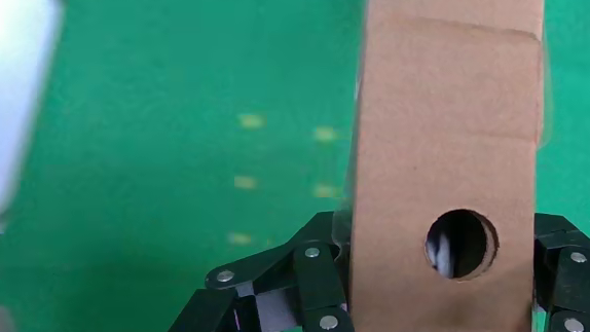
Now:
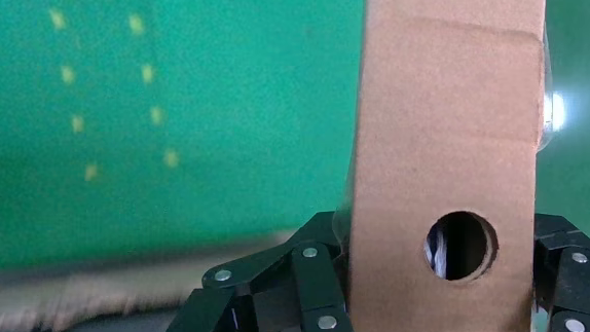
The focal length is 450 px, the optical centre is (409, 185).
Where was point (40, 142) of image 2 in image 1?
[203, 255]
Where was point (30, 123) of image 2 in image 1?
[199, 233]
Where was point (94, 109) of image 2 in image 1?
[264, 226]
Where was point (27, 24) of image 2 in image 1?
[224, 126]
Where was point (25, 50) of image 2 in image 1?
[215, 154]
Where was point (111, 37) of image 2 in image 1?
[300, 148]
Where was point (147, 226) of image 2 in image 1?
out of view
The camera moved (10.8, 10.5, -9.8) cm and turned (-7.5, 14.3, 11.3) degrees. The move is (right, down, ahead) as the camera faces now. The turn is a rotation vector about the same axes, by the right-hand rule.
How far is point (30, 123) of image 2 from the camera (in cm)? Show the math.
In image 1: (199, 233)
Lens distortion: too large to triangulate
Depth ≈ 45.6 cm
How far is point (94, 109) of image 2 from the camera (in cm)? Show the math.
In image 1: (264, 226)
Lens distortion: small
With the camera's turn undone = (264, 226) rotated by (7.5, -14.3, -11.3) degrees = (135, 211)
Parallax in y = 211 - 109 = 102 px
Pixels from centre = 211 - 185 = 26 px
Depth = (focal length * move down - pixels from centre * move ahead) / parallax = (450 * 10.5 - 26 * (-9.8)) / 102 = (4725 - (-254.8)) / 102 = 4979.8 / 102 = 48.8 cm
